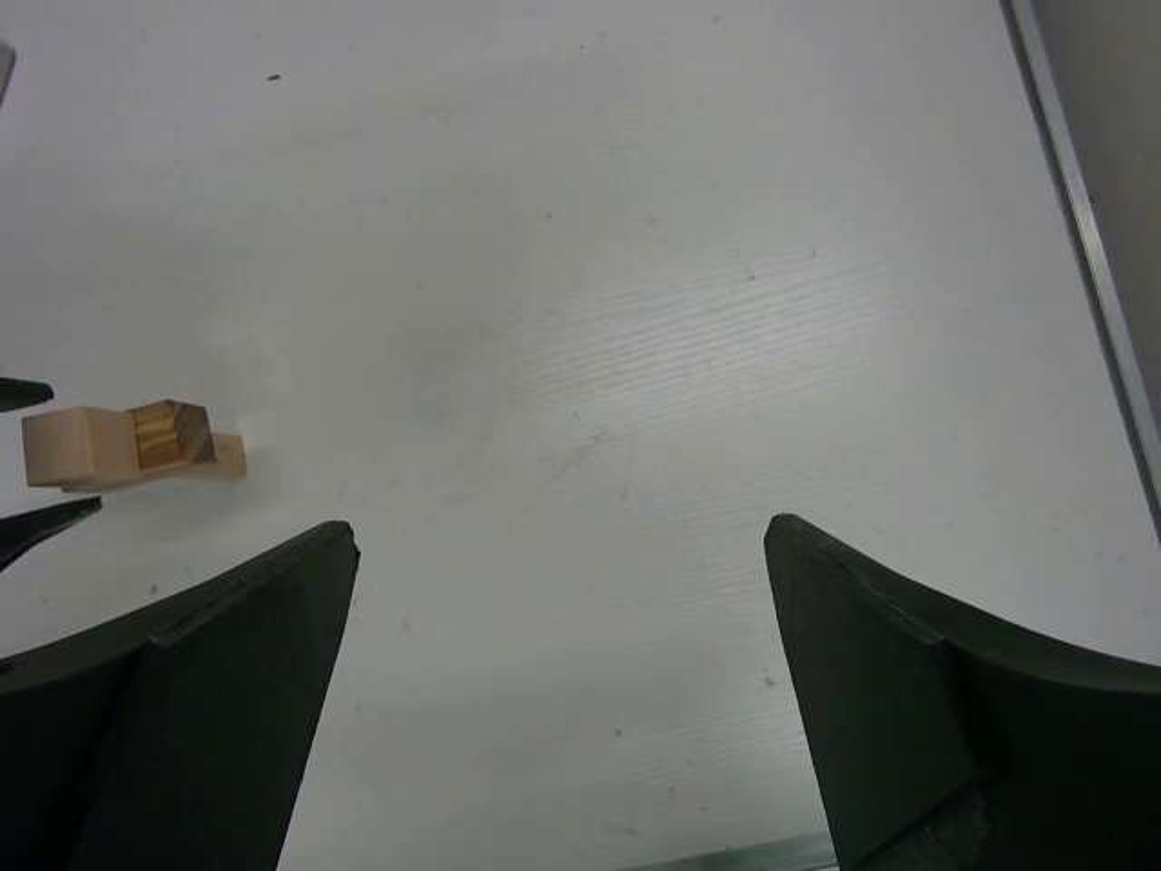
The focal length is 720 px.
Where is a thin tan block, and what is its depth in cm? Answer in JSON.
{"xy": [75, 445], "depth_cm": 29.3}
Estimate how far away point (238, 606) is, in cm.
10.0
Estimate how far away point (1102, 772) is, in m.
0.05
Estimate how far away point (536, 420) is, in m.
0.42
